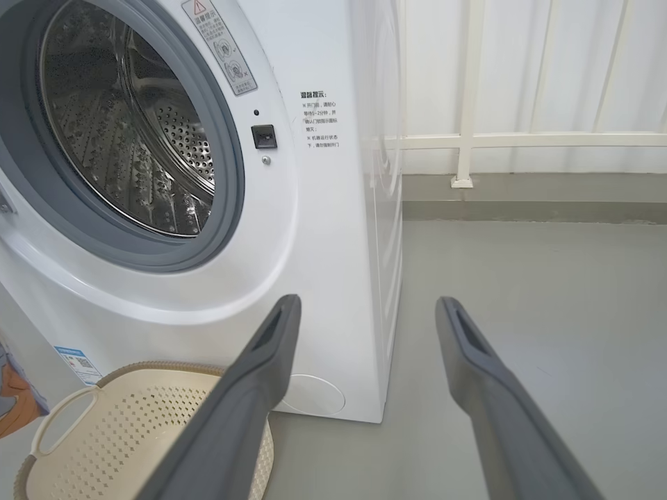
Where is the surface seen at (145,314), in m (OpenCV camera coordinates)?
(-0.265, 0.093, 0.496)

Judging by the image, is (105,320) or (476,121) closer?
(105,320)

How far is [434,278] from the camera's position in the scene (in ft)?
2.664

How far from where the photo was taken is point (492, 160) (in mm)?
1073

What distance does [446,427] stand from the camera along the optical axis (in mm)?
511

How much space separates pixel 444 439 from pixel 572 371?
26.2 cm

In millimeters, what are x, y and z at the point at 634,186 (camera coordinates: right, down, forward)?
(893, -189, 921)

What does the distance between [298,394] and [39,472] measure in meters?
0.332

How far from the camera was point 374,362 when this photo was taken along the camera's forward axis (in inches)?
17.14

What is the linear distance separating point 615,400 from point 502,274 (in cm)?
34.6

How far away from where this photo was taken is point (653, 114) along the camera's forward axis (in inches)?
32.95

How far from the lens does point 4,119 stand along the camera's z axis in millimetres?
399

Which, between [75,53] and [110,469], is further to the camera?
[110,469]

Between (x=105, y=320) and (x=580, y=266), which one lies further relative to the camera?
(x=580, y=266)

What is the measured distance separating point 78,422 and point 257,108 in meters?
0.497

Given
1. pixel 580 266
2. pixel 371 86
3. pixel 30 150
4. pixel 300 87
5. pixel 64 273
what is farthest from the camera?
pixel 580 266

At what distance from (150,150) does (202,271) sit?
270 millimetres

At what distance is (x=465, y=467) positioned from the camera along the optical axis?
45.9 cm

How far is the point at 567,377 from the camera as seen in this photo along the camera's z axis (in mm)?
544

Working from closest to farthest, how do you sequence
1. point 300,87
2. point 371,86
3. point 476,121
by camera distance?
point 300,87, point 371,86, point 476,121

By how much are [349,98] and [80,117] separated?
443 millimetres

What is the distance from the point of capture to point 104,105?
0.521 m

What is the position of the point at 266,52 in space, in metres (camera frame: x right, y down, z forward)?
(-0.052, -0.154, 0.265)
